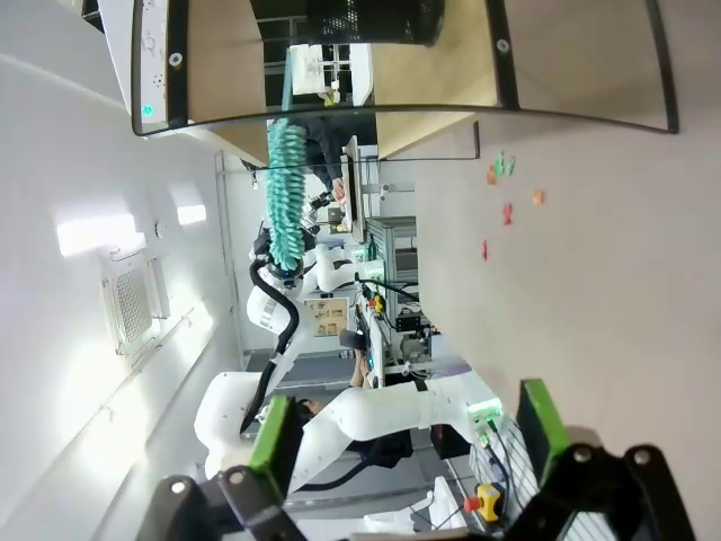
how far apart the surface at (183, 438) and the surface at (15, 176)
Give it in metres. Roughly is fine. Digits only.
2.8
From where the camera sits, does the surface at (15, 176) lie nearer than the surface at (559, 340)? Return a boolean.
false
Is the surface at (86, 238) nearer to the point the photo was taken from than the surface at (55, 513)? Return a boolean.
false
